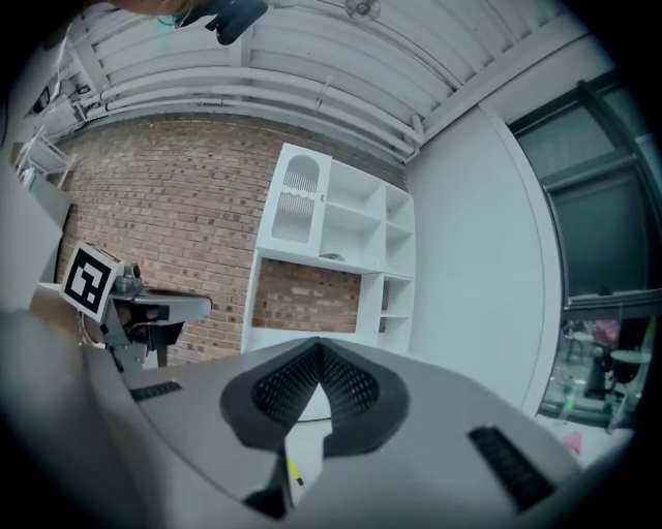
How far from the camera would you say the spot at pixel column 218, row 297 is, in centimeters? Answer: 84.6 cm
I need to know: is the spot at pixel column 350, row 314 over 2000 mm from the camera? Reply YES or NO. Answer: NO
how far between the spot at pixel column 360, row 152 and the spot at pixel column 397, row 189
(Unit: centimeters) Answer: 68.9 cm
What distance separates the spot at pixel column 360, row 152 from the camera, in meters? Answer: 1.362 m
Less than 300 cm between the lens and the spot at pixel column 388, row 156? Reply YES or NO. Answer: YES
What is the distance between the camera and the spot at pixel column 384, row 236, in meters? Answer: 0.935 m
